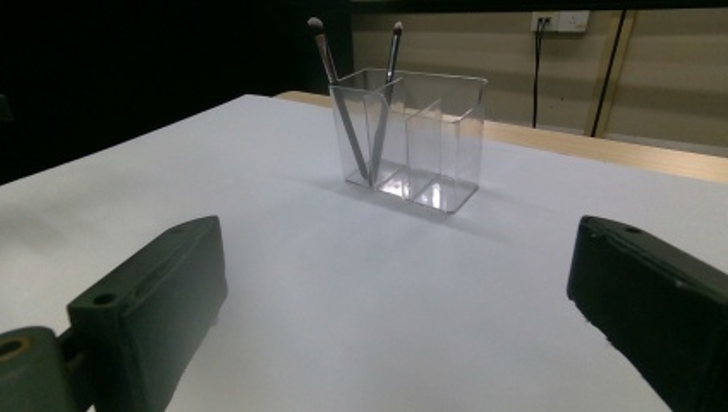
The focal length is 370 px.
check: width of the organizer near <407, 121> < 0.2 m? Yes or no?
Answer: yes
